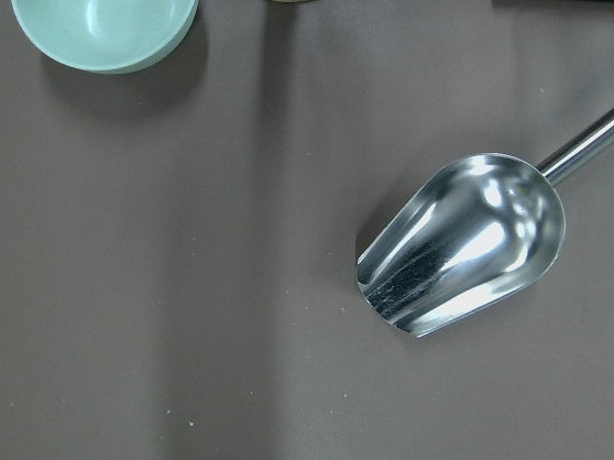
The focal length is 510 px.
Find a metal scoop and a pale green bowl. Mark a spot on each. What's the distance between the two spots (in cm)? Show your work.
Metal scoop: at (480, 233), depth ≈ 36.3 cm
Pale green bowl: at (106, 0), depth ≈ 40.2 cm
Offset across the image ≈ 33.4 cm
Depth offset = 40.2 - 36.3 = 3.9 cm
Straight-line distance = √(offset across the image² + depth offset²) = √(33.4² + 3.9²) = 33.6 cm
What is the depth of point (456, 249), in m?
0.36
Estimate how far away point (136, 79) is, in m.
0.41
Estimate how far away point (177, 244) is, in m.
0.39
